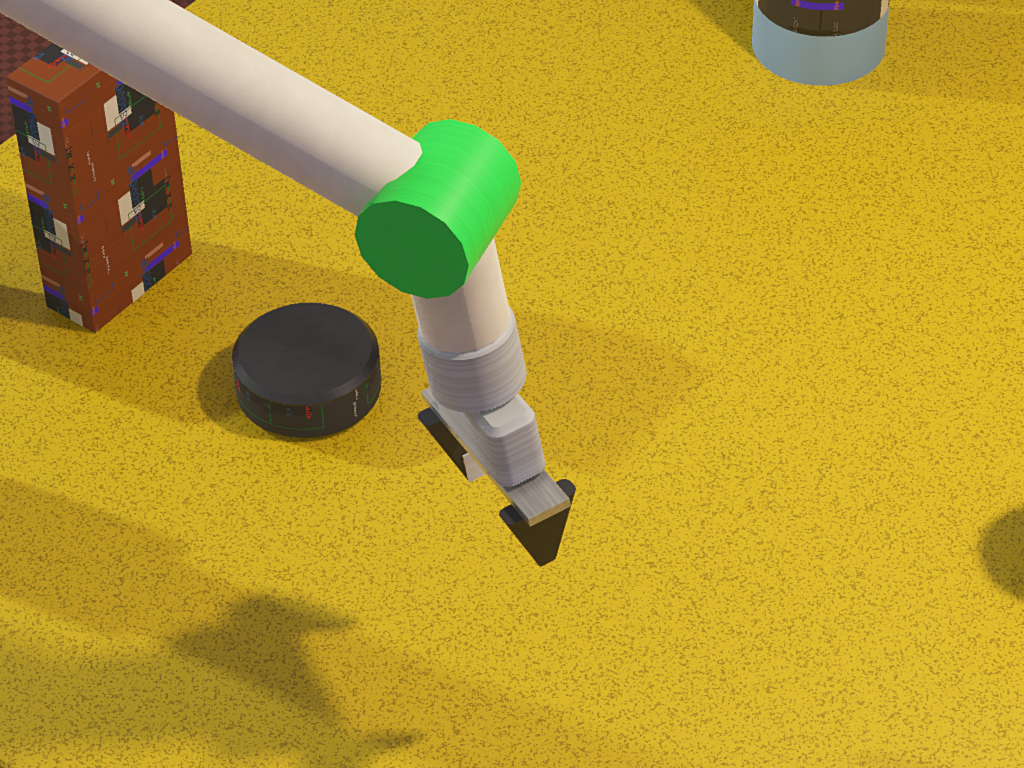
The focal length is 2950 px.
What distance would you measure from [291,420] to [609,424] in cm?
18.3

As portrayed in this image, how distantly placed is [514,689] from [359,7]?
604 mm

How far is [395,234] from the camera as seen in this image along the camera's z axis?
134.0 centimetres

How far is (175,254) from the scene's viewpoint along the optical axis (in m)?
1.798

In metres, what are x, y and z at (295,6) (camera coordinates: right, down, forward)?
(-0.146, -0.254, 1.990)

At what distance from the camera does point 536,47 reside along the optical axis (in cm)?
195.4

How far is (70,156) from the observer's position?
167.1 centimetres

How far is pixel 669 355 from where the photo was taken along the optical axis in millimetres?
1742

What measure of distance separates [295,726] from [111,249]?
0.346 m

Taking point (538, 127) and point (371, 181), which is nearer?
point (371, 181)

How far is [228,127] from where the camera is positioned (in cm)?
135.2

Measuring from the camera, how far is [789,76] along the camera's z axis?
192.2cm

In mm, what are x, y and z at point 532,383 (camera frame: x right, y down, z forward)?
(12, 0, 1727)

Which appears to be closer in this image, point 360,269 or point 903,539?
point 903,539

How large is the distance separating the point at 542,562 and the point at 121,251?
41.2 cm

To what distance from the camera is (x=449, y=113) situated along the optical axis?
1906mm
